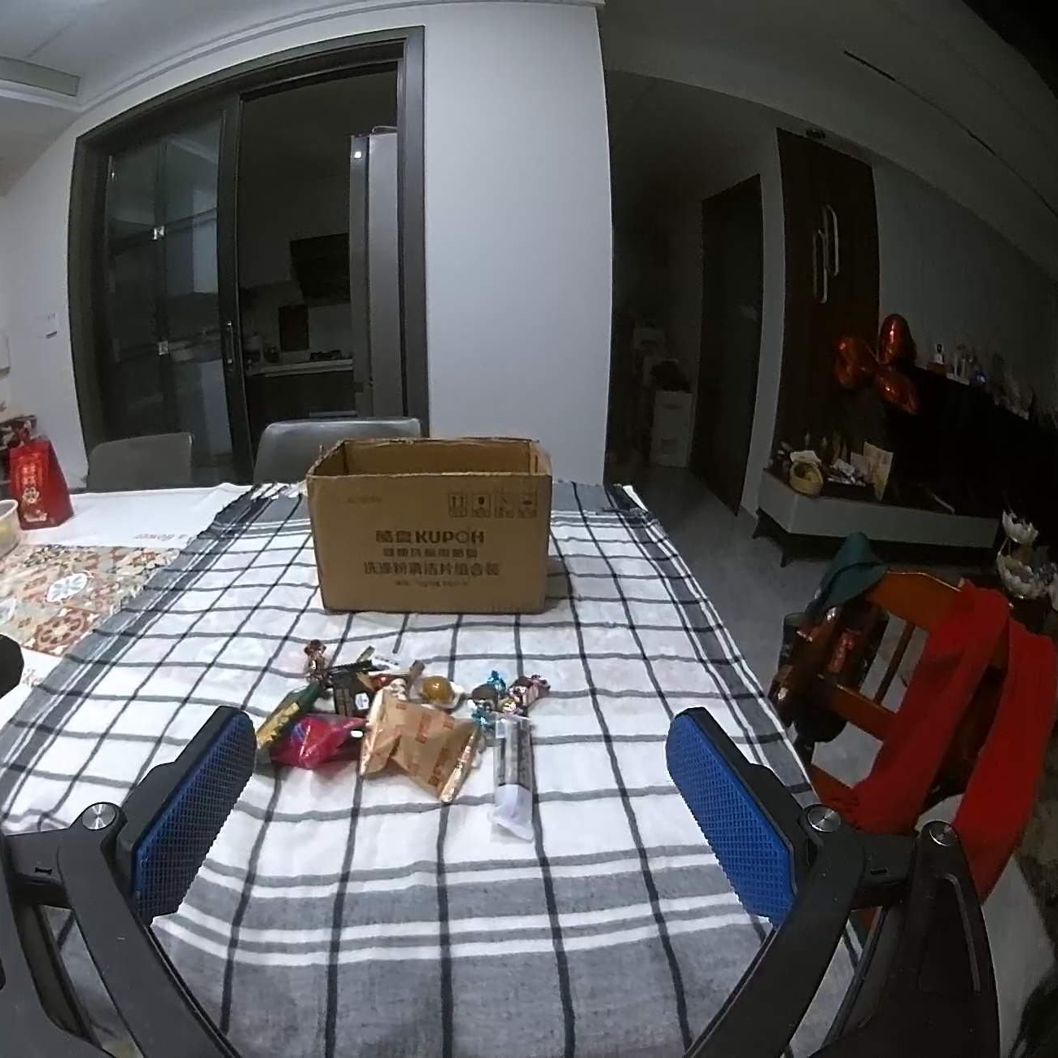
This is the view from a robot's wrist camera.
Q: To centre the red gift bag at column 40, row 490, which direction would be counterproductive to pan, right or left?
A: Right
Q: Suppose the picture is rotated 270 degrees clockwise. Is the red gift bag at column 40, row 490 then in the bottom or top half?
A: Bottom
